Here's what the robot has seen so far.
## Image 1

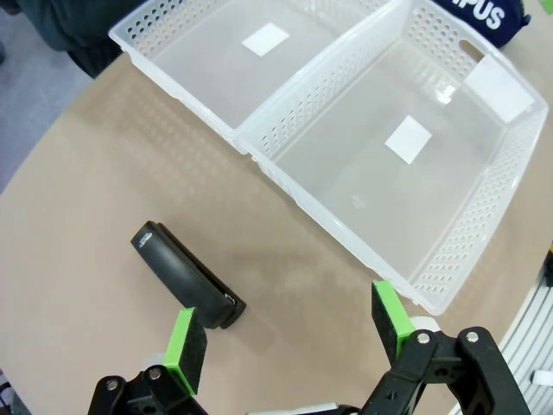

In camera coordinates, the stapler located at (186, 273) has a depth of 24.8 cm.
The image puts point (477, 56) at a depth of 28.5 cm.
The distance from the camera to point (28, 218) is 30.7 cm.
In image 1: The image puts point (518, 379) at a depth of 37.2 cm.
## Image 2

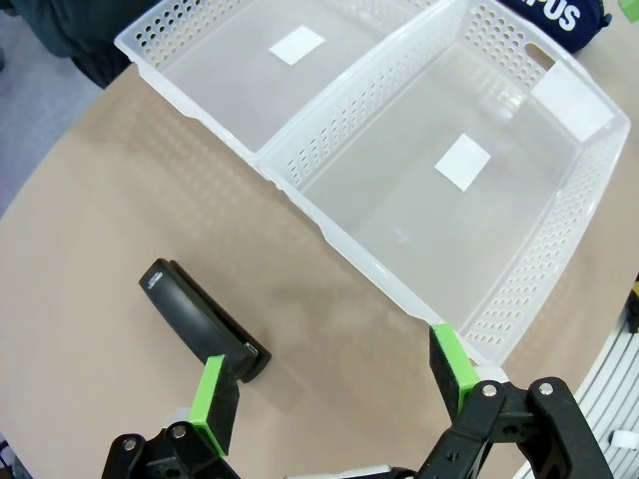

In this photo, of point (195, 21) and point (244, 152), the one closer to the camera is point (244, 152).
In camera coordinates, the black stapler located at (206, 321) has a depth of 24.6 cm.
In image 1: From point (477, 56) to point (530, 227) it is 21.7 cm.
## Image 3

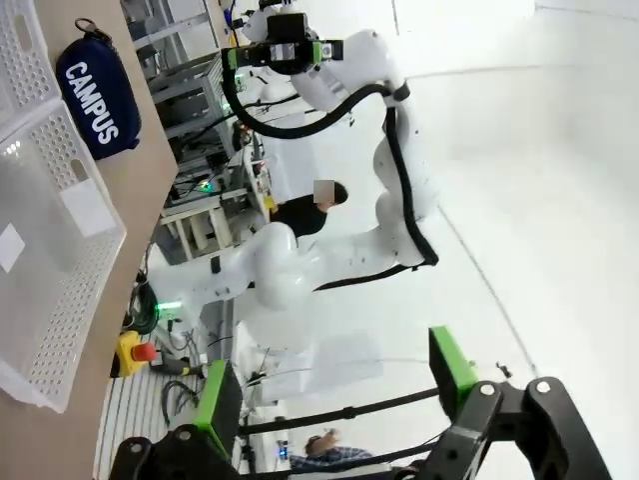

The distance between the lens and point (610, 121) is 329.8 cm.
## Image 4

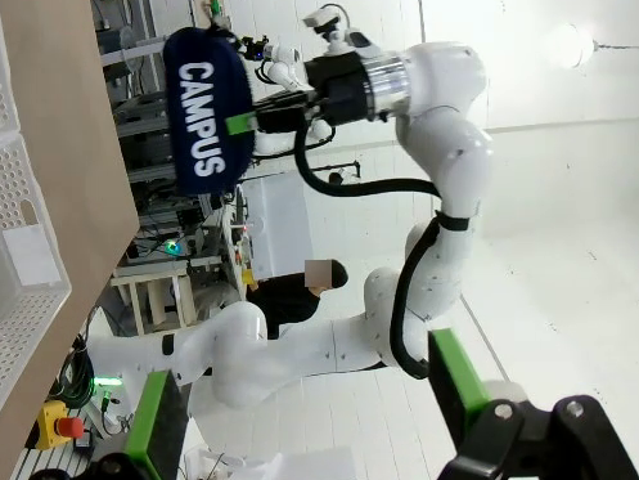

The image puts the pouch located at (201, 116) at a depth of 53.5 cm.
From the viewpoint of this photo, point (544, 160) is 431.5 cm away.
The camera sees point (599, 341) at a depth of 317.8 cm.
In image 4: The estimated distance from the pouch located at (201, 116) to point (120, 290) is 253.9 cm.
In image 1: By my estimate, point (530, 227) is 29.6 cm from the camera.
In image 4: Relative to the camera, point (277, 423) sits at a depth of 321.7 cm.
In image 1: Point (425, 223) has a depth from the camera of 29.9 cm.
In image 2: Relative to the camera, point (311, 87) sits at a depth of 33.0 cm.
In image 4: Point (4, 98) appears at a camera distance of 41.9 cm.
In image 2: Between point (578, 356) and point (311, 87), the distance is 37.1 cm.
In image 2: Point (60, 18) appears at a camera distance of 33.4 cm.
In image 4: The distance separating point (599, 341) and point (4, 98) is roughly 389.2 cm.
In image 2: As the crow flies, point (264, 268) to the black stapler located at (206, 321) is 7.2 cm.
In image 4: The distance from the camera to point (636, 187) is 441.2 cm.
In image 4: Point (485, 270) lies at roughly 431.0 cm from the camera.
